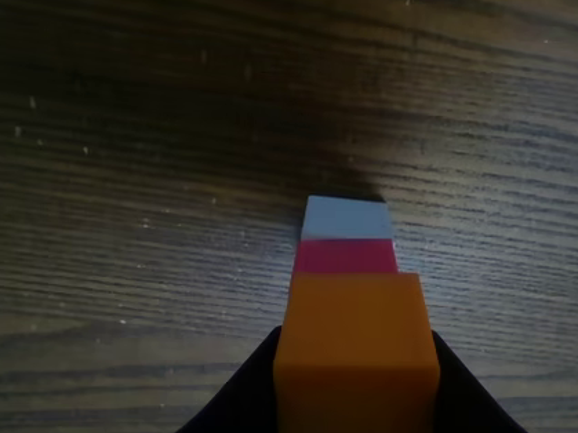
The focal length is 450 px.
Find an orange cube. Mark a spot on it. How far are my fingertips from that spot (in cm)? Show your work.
Where the fingertips would meet: pixel (350, 355), depth: about 9.6 cm
Orange cube: pixel (356, 361), depth: about 7.4 cm
Ahead = object depth - fingertip depth = 7.4 - 9.6 = -2.2 cm
Right of the fingertips: about 0.1 cm
Down from the fingertips: about -0.7 cm
Total distance = sqrt(ahead^2 + right^2 + down^2) = sqrt((-2.2)^2 + 0.1^2 + (-0.7)^2) = 2.3 cm
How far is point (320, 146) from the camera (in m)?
0.138
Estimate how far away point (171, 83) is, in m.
0.130
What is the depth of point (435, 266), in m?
0.154
